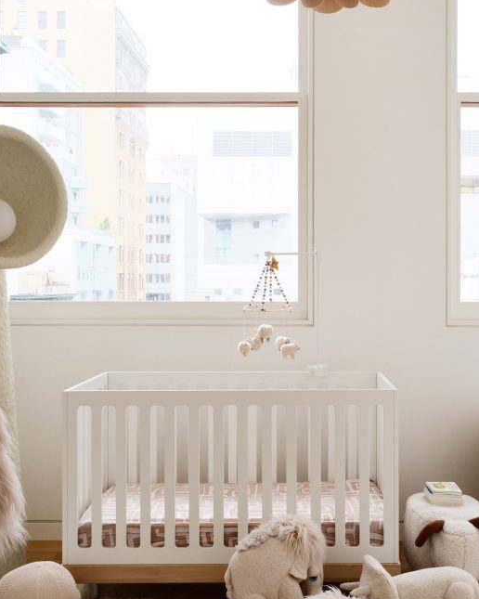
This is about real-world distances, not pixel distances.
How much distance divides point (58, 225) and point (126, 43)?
3.86 ft

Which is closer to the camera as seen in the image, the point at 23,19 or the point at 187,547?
the point at 187,547

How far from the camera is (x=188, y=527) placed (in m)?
2.29

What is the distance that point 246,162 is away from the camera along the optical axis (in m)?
2.99

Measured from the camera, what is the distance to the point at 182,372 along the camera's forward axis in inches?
113

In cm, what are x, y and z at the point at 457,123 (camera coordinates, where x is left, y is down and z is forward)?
(-89, -72, 286)

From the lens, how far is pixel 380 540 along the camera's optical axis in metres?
2.25

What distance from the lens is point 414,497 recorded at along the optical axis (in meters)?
2.53

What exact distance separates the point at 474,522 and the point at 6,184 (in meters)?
1.80

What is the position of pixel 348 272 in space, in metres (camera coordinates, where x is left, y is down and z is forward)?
(-0.44, -0.11, 2.90)

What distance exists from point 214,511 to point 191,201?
1314 mm

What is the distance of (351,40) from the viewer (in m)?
2.85

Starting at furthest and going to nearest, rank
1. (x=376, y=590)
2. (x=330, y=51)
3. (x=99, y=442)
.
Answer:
1. (x=330, y=51)
2. (x=99, y=442)
3. (x=376, y=590)

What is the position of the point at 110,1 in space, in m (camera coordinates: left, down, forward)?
(0.54, -1.26, 2.99)

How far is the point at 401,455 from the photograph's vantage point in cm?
290

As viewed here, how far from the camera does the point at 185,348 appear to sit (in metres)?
2.96

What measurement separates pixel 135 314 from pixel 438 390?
4.19 feet

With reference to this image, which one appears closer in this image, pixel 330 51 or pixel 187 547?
pixel 187 547

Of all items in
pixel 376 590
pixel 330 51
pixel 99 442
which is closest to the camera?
pixel 376 590

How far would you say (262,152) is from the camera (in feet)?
9.78

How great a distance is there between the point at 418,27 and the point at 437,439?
167cm

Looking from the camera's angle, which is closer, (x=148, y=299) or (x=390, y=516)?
(x=390, y=516)

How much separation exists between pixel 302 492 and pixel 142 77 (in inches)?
70.2
